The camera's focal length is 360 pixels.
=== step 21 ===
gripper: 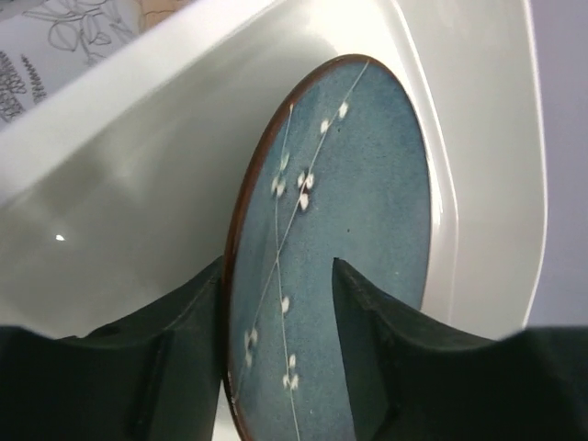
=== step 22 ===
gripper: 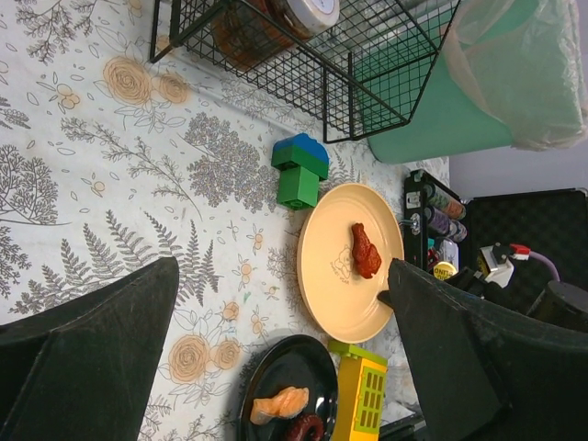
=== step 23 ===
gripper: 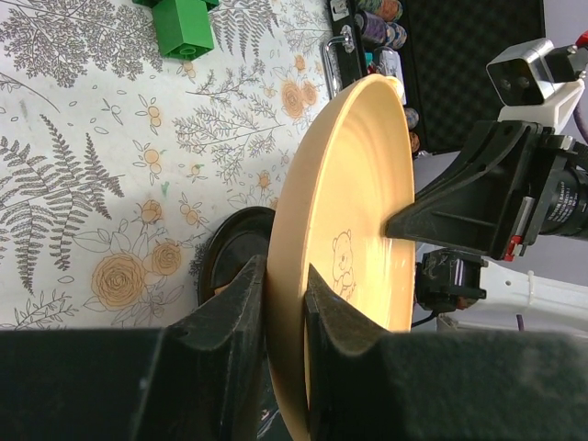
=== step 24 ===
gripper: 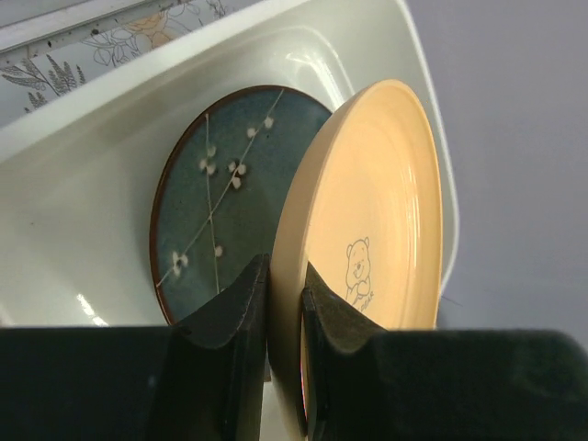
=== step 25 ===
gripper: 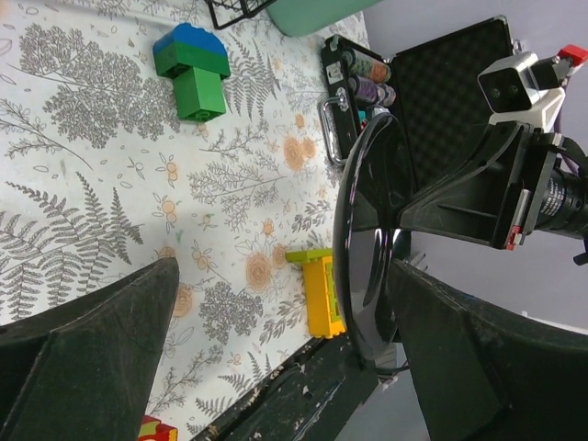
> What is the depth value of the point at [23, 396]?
6.2 cm
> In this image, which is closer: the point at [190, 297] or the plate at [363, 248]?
the plate at [363, 248]
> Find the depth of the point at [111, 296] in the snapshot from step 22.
9.8 cm
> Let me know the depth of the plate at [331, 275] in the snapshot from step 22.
44.8 cm
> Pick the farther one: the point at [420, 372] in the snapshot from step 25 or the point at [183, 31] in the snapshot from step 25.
the point at [183, 31] in the snapshot from step 25
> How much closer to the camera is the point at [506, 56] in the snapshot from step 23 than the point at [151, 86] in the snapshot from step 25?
4.7 cm
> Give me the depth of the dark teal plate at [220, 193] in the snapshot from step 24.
23.6 cm
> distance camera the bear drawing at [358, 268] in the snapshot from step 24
21.7 cm
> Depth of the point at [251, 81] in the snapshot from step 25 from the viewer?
42.7 cm
